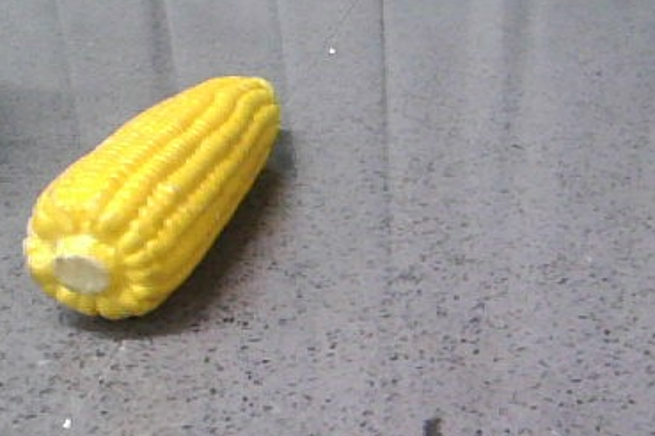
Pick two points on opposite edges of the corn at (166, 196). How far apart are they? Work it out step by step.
Physical size ≈ 5.0 cm
Endpoints: (108, 138), (212, 242)
Apparent size = sqrt((212 - 108)^2 + (242 - 138)^2) = 147 px
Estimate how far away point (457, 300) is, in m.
0.29
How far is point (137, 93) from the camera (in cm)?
49.2
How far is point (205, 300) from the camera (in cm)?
29.6
